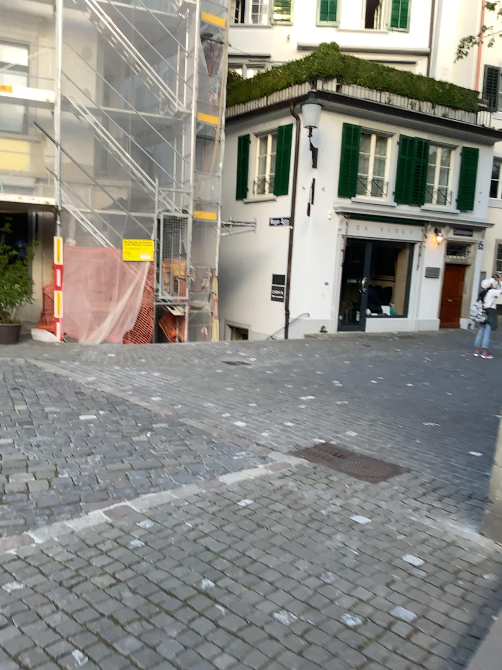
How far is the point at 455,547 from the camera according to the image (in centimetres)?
328

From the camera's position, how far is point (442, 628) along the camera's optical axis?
2.47m

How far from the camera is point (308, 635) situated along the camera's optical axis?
93.3 inches

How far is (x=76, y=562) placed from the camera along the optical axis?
9.52 feet

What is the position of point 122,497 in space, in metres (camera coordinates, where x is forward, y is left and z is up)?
(3.79, 0.86, -1.15)

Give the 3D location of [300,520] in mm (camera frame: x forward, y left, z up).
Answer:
(3561, -323, -1229)

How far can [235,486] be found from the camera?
4.09 meters

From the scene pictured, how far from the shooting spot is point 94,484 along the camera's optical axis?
3967 mm

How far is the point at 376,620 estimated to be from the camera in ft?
8.23

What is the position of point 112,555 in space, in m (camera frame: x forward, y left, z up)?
(3.01, 0.74, -1.22)

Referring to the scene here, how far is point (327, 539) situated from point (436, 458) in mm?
1858

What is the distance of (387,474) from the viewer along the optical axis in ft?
14.5

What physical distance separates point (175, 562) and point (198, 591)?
31 cm

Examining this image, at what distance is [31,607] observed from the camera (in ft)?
8.15
